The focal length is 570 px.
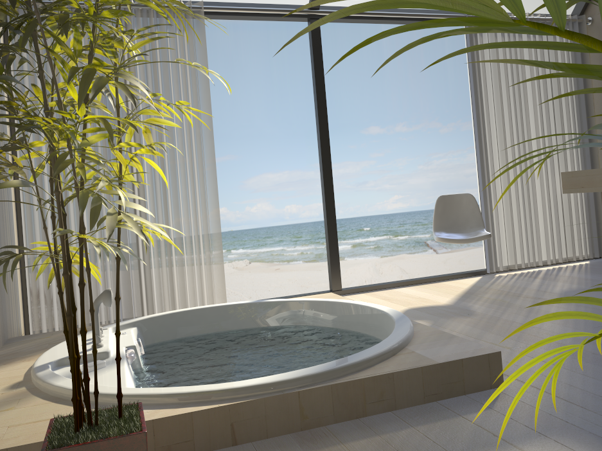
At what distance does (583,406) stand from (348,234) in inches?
512

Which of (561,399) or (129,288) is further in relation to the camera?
(129,288)

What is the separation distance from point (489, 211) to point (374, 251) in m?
10.5

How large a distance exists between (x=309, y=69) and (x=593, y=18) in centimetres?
1034

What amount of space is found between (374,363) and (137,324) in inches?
60.3

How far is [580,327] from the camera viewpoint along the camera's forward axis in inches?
108

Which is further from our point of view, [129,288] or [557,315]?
[129,288]

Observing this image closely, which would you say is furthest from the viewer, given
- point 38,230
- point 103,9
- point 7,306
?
point 38,230

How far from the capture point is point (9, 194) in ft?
10.9

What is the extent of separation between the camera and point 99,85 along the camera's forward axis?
99 cm

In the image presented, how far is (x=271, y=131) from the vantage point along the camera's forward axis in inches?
570

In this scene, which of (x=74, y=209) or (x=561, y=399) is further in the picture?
(x=74, y=209)

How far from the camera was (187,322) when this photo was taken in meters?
3.21

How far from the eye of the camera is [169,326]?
10.4ft

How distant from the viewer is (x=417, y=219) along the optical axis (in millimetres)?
14876

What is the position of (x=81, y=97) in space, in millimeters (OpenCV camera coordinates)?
(-393, -228, 1009)

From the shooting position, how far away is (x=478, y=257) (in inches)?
586

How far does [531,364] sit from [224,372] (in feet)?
6.40

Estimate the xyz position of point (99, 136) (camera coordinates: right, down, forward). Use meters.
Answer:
(-0.43, -0.19, 1.21)

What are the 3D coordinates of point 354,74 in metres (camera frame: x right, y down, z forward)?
(1.41, -3.96, 14.67)

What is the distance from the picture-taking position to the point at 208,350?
2843 millimetres

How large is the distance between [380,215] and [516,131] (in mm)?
10328

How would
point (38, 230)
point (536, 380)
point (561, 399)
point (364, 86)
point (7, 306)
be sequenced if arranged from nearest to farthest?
point (561, 399)
point (536, 380)
point (7, 306)
point (38, 230)
point (364, 86)
